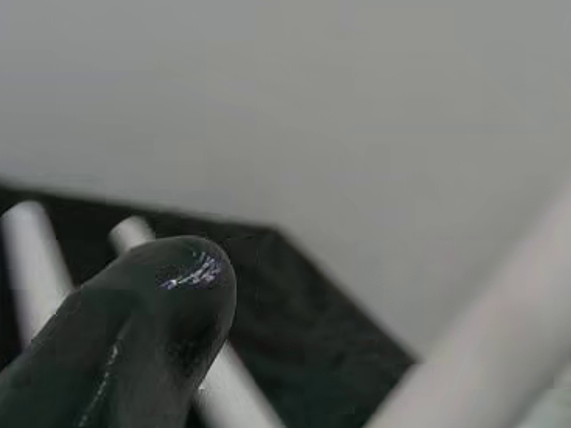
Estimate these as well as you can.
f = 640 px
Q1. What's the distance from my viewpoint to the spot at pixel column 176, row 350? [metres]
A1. 0.08 m

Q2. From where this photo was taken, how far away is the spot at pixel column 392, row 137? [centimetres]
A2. 82 cm

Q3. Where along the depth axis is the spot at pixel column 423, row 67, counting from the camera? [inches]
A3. 31 in

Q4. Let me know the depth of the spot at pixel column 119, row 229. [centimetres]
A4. 58 cm

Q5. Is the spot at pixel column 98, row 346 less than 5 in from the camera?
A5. yep

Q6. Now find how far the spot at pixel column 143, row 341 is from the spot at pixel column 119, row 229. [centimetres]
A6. 53 cm

